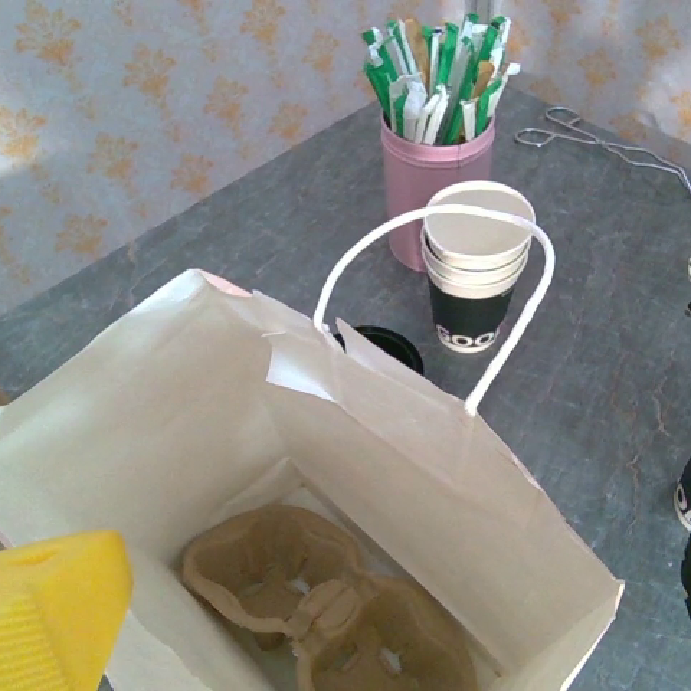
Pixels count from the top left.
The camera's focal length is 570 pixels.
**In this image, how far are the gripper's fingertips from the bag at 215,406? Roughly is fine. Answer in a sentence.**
The gap is 25 cm.

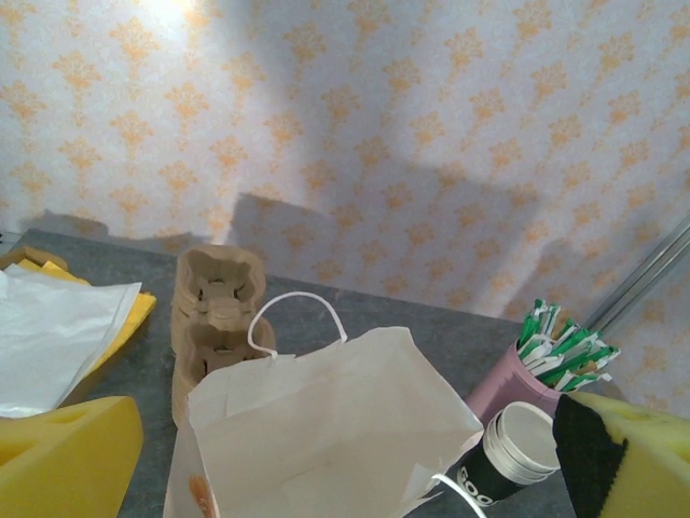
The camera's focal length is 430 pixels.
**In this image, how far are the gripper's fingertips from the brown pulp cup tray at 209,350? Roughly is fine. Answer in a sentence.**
The gap is 44 cm.

